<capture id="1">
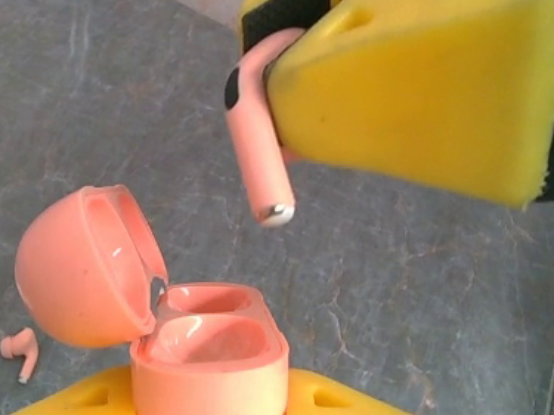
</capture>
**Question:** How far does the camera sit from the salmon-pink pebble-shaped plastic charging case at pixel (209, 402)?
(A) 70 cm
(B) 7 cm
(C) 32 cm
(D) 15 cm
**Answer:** (B)

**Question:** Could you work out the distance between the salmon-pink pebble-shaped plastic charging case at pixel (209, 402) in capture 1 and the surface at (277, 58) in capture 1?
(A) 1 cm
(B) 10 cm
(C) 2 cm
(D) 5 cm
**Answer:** (D)

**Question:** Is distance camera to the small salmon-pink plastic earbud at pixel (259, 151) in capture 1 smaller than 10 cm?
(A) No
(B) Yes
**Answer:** (B)

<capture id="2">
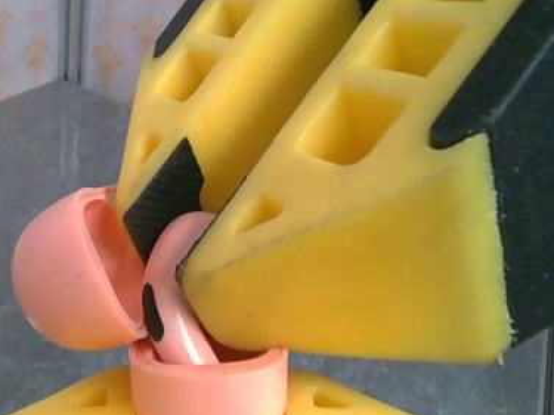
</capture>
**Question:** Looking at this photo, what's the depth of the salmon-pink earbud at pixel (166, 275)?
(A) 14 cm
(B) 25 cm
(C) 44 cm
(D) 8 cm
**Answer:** (D)

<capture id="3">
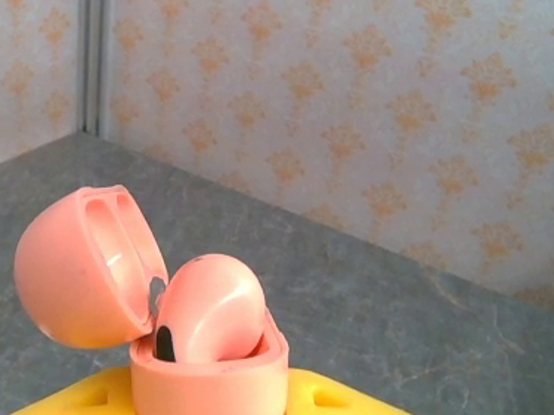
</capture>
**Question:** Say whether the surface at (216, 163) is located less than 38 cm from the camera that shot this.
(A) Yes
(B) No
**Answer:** (B)

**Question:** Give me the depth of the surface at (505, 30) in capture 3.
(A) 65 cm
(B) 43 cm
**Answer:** (A)

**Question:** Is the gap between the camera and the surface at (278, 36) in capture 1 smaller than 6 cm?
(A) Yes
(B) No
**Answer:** (B)

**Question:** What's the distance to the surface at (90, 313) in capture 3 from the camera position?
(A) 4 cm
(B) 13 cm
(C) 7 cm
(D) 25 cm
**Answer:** (C)

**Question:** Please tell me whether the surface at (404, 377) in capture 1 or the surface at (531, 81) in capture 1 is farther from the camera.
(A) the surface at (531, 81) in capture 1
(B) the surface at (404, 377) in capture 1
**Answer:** (B)

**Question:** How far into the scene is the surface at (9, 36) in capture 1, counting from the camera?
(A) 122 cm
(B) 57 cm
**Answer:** (B)

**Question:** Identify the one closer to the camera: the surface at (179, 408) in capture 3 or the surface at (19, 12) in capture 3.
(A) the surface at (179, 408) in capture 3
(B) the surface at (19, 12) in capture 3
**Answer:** (A)

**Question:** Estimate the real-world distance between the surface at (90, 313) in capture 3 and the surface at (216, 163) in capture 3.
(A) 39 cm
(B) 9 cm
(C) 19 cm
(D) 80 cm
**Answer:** (D)

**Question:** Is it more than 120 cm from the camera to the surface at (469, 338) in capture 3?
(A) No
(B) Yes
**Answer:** (A)

